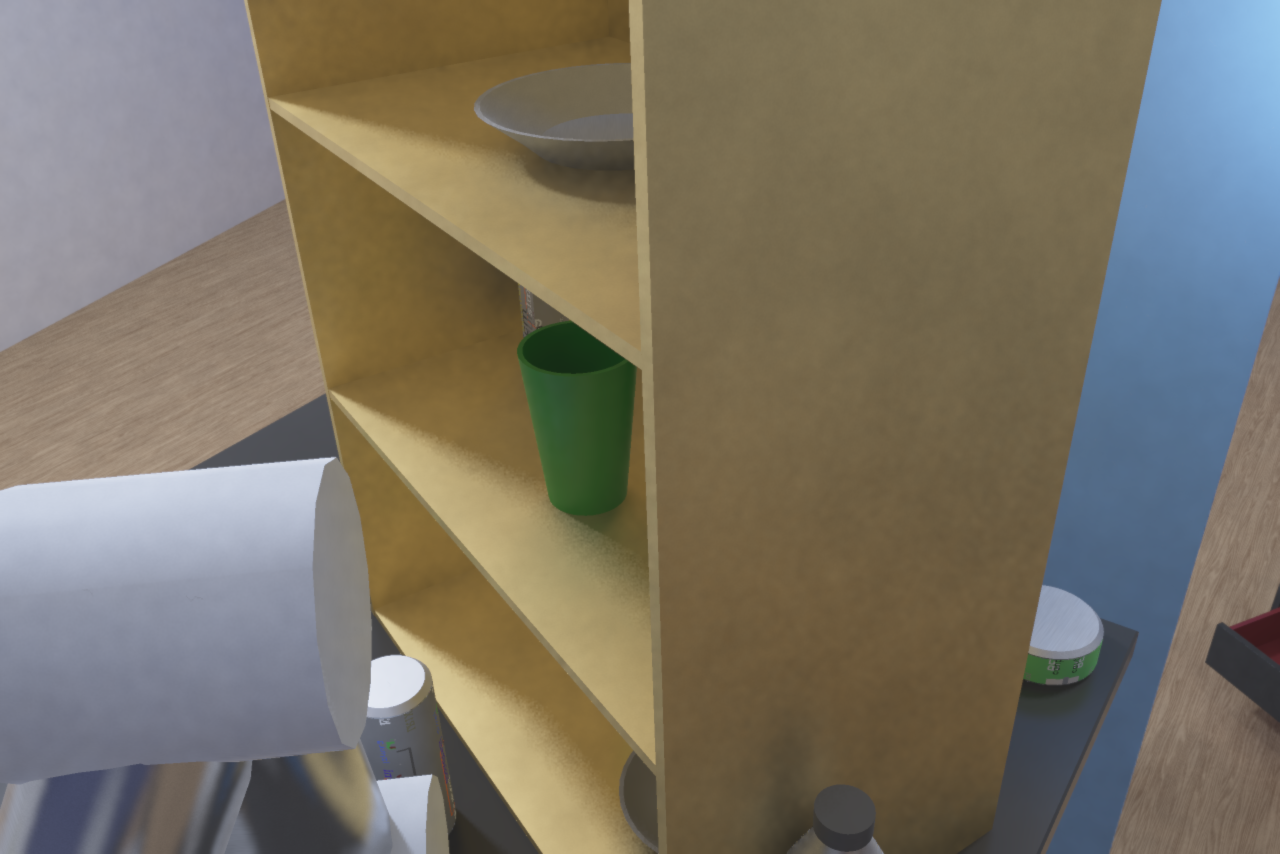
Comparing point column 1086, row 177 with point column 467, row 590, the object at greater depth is point column 467, row 590.
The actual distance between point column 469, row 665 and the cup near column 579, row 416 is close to 32.7 centimetres.
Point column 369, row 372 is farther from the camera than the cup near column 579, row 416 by 20.5 centimetres.
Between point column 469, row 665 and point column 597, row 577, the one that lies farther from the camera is point column 469, row 665.
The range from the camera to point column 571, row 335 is 67.2 centimetres.
